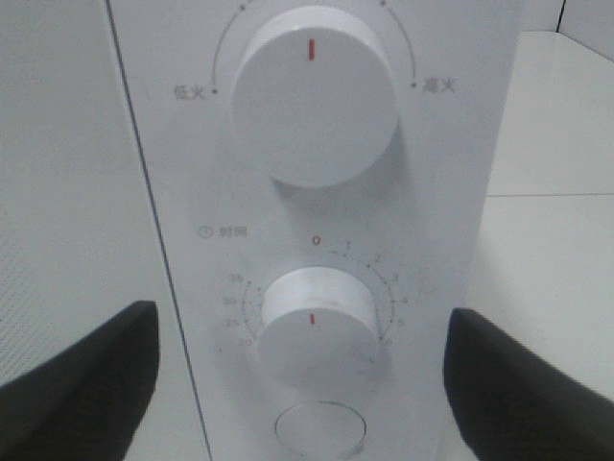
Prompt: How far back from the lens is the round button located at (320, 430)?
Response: 18.8 centimeters from the camera.

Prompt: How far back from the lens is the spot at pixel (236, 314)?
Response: 15.6 centimeters from the camera.

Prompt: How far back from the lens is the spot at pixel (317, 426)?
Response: 18.6 centimeters from the camera.

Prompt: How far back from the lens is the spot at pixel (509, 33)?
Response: 11.0 centimeters from the camera.

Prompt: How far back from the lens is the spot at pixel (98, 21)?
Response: 11.1 centimeters from the camera.

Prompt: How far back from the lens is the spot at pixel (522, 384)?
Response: 9.2 centimeters from the camera.

